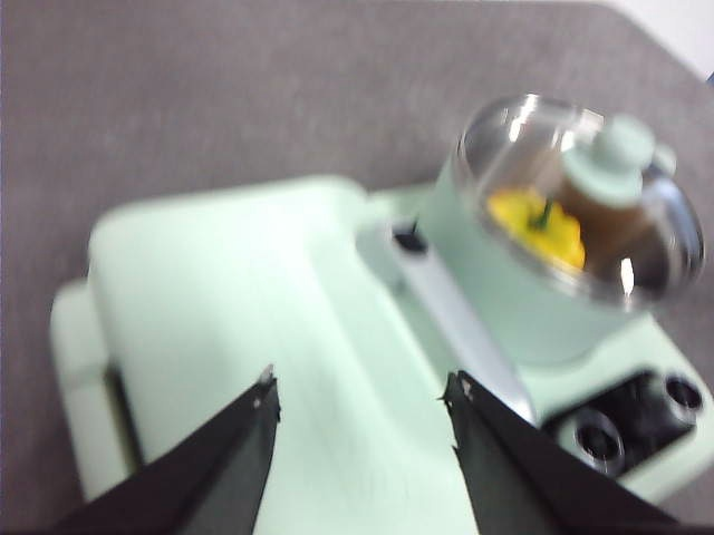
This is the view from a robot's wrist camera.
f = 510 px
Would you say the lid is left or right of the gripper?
right
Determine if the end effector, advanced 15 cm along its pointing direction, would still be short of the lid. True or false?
true
